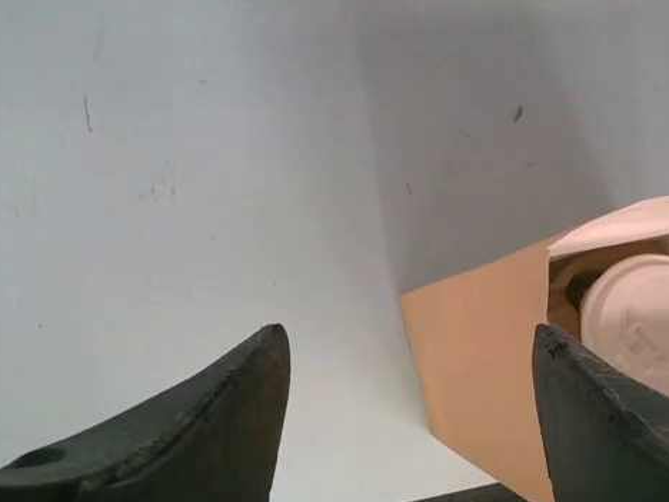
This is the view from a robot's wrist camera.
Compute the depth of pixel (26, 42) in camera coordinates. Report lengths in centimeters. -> 47.0
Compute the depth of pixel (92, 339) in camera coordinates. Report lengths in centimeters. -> 44.9
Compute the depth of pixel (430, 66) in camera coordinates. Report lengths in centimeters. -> 49.9
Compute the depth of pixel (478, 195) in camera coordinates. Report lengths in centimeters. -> 48.9
